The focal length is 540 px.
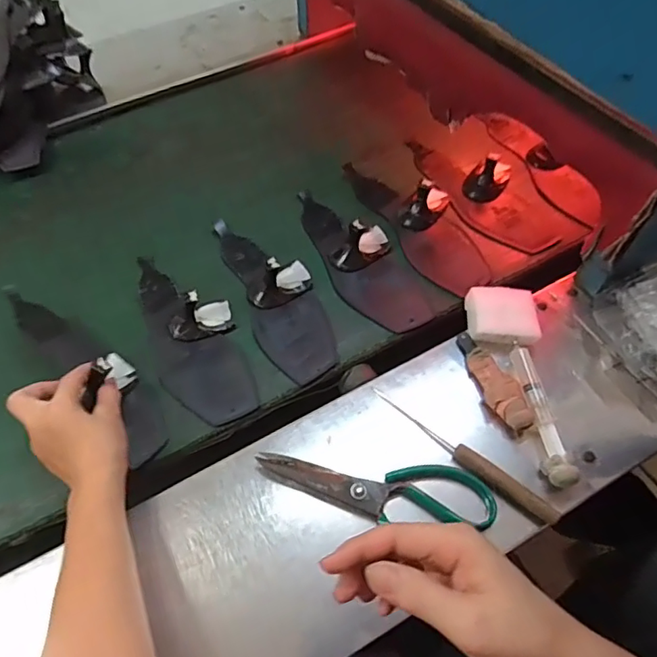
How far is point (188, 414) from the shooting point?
0.548 m

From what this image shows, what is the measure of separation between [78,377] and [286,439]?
205 mm

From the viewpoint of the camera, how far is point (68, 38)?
0.783 metres

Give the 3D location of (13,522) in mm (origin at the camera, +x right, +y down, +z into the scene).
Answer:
(-297, 184, 490)

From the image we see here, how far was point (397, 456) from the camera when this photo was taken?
515 mm

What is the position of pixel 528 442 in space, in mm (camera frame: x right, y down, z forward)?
(189, 109, 513)

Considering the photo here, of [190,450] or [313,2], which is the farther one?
[313,2]

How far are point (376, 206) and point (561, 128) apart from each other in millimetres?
246

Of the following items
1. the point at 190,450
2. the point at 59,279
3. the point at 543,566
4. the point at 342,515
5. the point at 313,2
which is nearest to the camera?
the point at 342,515

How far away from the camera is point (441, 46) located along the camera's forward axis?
63.8cm

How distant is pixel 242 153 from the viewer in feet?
2.529

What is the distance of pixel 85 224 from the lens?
70.2cm

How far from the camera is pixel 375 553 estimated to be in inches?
12.43

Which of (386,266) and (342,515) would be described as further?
(386,266)

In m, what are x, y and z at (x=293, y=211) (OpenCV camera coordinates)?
(-0.048, -0.154, 0.714)

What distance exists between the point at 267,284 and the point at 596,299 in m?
0.364

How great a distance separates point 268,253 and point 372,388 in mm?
236

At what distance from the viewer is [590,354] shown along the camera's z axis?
0.569 meters

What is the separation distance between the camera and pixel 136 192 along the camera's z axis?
0.735 metres

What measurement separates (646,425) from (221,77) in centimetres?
79.1

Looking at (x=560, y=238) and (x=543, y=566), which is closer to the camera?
(x=560, y=238)

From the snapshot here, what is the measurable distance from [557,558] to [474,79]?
1025 mm

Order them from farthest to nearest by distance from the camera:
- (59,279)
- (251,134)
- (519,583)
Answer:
(251,134), (59,279), (519,583)
